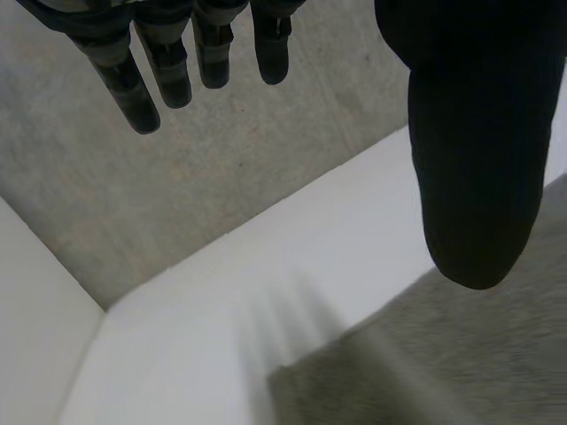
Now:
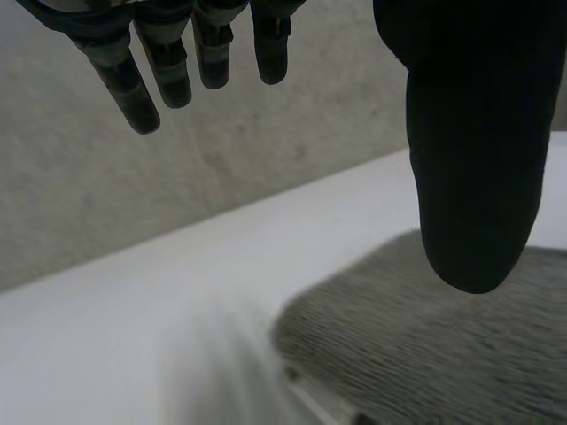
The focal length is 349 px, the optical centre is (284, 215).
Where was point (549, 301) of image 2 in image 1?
out of view
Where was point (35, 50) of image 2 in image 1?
out of view
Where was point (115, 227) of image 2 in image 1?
[239, 142]
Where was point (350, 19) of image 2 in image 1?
out of view
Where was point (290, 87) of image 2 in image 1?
out of view
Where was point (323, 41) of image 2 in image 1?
out of view
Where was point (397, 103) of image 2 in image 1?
out of view
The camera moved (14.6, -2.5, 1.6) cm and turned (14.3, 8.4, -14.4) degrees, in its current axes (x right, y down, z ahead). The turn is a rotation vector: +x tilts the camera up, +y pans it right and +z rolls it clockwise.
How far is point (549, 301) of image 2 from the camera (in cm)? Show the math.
Same point in image 1: out of view, so can't triangulate
Estimated depth ≈ 26.3 cm
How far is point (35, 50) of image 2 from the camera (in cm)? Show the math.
Same point in image 1: out of view, so can't triangulate
Estimated depth ≈ 53.4 cm
